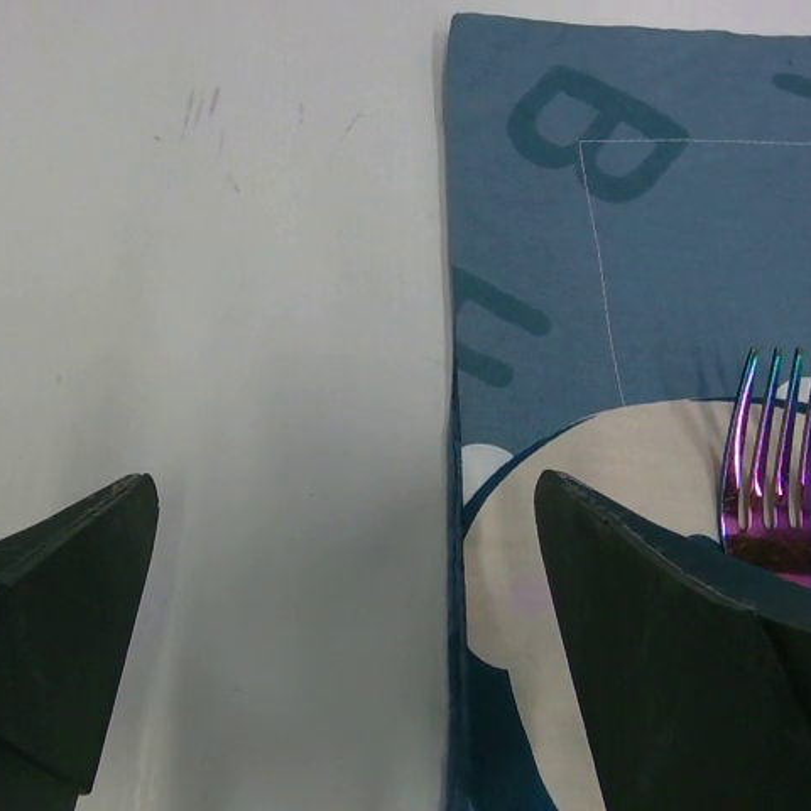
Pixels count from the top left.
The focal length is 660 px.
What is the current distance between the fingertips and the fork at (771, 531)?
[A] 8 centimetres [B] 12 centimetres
B
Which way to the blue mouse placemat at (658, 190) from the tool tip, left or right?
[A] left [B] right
B
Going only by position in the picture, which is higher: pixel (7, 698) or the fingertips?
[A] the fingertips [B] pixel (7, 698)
A
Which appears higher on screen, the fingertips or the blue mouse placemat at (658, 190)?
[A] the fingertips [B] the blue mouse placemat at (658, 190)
B
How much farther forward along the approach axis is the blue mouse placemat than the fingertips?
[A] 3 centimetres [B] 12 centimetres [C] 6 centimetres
B
